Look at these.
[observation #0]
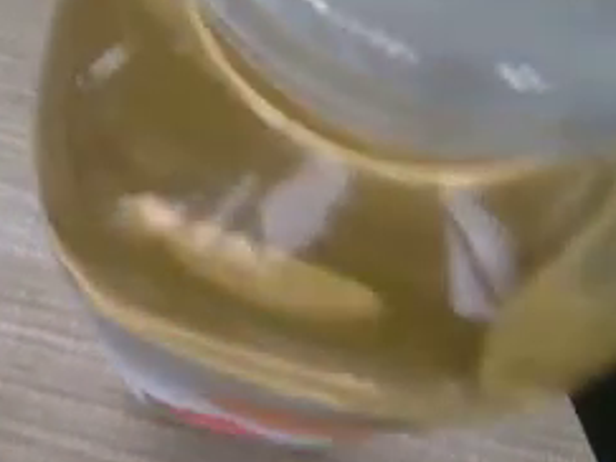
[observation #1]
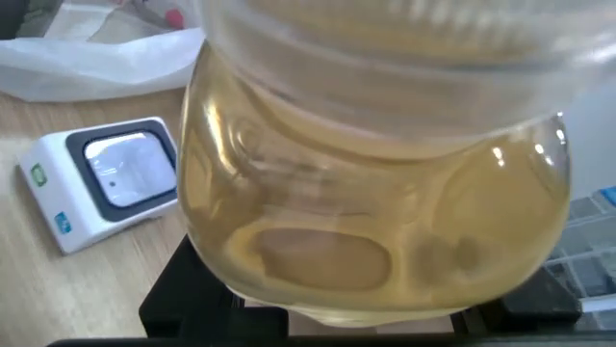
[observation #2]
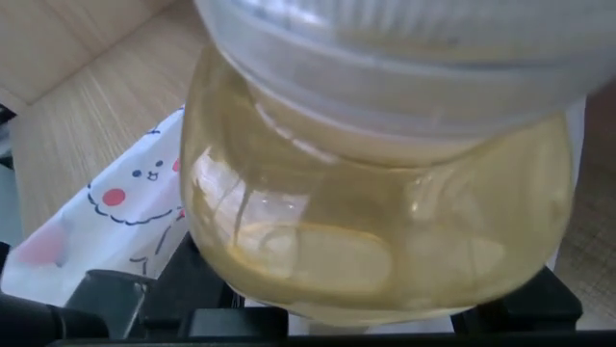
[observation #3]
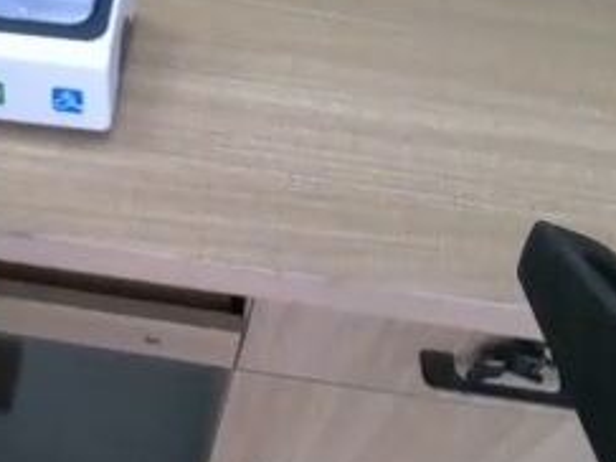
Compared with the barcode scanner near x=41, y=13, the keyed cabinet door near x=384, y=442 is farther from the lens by 24.3 cm.
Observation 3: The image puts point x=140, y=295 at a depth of 52.9 cm.
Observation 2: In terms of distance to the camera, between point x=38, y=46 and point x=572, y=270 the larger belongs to point x=38, y=46.
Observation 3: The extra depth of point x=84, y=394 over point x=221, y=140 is 60.0 cm.
